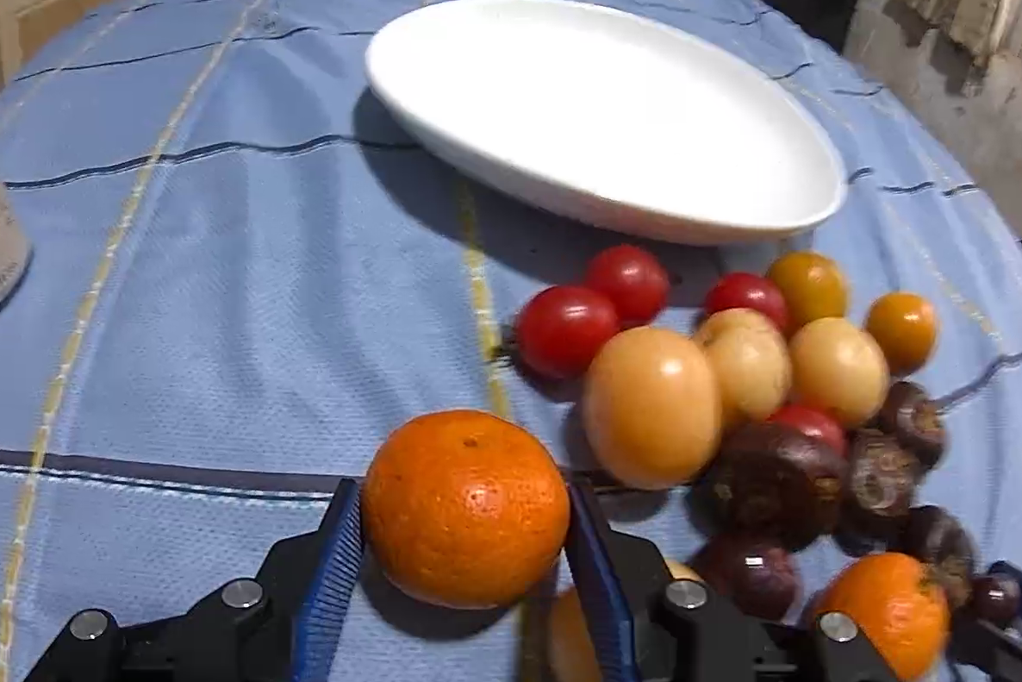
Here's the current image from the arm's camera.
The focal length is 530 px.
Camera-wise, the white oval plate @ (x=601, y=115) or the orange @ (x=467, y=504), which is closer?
orange

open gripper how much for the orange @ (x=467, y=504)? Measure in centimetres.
4.3

